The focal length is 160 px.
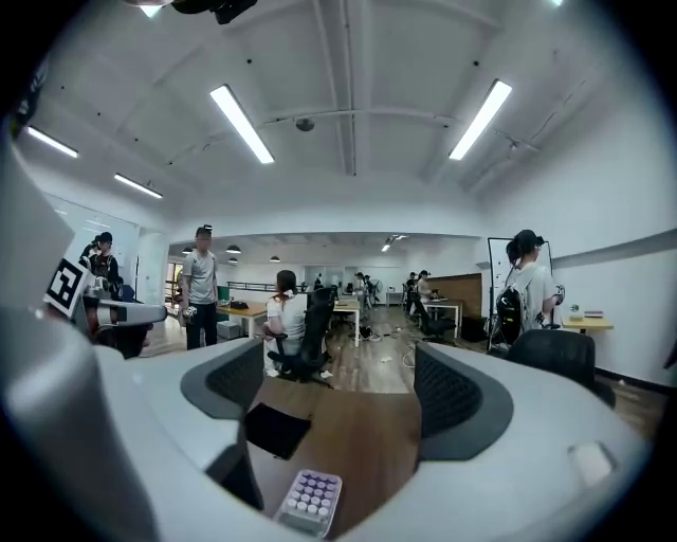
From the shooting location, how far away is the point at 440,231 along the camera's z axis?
8.874ft

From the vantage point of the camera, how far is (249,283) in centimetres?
569.0

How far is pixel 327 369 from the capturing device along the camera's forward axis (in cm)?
191.0

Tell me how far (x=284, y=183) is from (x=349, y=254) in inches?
123.83

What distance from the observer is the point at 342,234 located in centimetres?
302.4

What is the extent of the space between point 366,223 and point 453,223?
1733 millimetres

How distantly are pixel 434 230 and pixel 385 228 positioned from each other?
0.947 metres

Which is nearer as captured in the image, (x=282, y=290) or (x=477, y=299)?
(x=282, y=290)

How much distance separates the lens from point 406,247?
5.207m

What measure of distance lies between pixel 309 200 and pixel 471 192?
3.429 meters

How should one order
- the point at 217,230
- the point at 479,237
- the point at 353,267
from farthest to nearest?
the point at 353,267
the point at 217,230
the point at 479,237

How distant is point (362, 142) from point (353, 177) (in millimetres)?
856

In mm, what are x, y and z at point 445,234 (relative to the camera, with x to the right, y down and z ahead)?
(2037, -606, 2703)

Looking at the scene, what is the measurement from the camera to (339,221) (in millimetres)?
2924

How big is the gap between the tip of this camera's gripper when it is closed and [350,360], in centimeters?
252.7

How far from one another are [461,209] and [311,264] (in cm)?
463.7

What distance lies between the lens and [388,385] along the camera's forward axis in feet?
4.967

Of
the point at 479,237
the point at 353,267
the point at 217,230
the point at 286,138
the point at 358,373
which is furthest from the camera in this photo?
the point at 353,267

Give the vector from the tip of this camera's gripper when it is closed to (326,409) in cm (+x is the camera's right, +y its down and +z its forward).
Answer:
(-3.7, 43.4, 33.0)

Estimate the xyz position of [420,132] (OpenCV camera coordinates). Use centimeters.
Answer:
(124.5, -204.7, 187.3)

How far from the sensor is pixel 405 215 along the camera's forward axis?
2812mm

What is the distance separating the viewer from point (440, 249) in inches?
181.50

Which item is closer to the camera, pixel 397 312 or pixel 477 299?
pixel 477 299

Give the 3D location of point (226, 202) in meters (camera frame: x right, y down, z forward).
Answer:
(-2.656, -1.500, 3.183)

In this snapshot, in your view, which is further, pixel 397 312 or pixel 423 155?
pixel 397 312

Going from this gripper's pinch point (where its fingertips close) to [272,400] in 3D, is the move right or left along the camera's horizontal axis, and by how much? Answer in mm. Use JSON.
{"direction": "left", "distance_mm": 236}

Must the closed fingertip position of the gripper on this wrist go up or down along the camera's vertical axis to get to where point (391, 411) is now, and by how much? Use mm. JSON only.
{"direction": "down", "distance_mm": 437}
